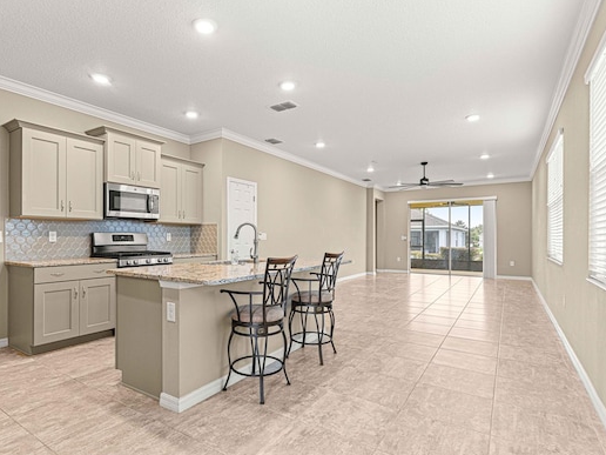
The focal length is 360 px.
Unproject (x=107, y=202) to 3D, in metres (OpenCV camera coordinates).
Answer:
(-2.39, -0.30, 4.19)

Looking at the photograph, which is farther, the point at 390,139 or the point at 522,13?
the point at 390,139

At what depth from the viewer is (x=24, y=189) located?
347cm

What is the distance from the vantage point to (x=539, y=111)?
490 centimetres

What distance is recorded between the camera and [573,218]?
3486 mm

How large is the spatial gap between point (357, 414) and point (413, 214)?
32.9ft

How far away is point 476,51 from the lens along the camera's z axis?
10.8 feet

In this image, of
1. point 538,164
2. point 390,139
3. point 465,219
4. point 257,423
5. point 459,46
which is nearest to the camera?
point 257,423

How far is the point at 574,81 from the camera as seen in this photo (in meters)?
3.42

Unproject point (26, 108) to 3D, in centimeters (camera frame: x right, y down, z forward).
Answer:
(-306, -131, 376)

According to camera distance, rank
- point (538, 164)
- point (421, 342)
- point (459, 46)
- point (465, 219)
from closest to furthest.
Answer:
point (459, 46)
point (421, 342)
point (538, 164)
point (465, 219)

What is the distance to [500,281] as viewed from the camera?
969 cm

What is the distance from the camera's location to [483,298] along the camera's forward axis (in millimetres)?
7031

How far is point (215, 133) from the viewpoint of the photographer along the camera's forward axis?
5458mm

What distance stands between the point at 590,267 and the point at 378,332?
218cm

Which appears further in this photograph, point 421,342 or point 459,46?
point 421,342

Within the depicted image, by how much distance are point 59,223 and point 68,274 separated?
87 cm

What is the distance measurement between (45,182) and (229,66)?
7.62 ft

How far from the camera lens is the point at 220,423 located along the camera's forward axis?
2148 mm

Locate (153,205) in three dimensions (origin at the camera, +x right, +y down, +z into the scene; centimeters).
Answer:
(-204, -30, 471)

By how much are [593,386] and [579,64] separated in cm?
255

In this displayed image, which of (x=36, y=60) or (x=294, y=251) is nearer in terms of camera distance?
(x=36, y=60)

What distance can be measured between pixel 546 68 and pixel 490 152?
3.65 metres
